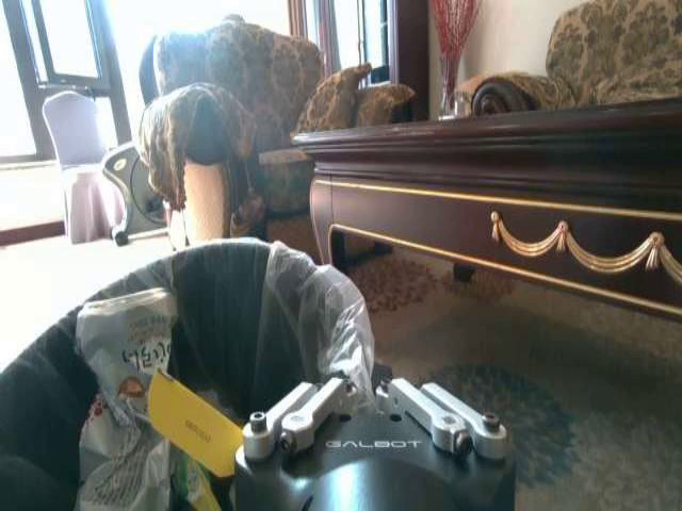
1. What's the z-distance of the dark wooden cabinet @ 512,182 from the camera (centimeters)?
Around 58.7 centimeters
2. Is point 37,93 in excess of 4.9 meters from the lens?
No
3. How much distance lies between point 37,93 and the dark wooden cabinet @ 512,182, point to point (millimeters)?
Around 3870 millimeters
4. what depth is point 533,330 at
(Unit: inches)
Around 44.4 inches
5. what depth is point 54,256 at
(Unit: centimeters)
Around 237.6 centimeters
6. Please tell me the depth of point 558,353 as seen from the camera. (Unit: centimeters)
Around 100.6 centimeters
